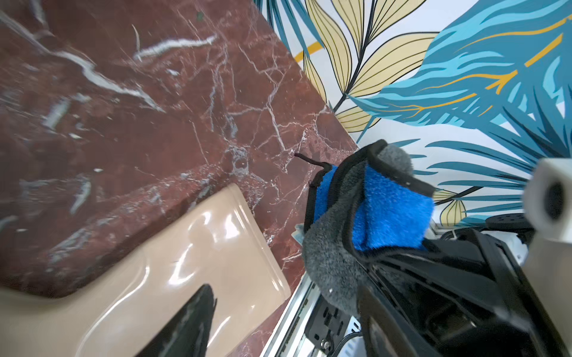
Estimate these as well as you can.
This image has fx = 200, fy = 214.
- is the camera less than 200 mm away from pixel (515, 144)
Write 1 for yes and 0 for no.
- 0
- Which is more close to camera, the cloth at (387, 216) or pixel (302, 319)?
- Looks like the cloth at (387, 216).
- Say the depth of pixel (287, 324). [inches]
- Depth: 12.2 in.
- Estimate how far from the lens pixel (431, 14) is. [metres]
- Roughly 0.304 m from the viewpoint.
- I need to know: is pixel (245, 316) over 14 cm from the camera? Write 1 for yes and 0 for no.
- 1
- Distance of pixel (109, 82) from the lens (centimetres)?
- Maybe 24.3 cm.
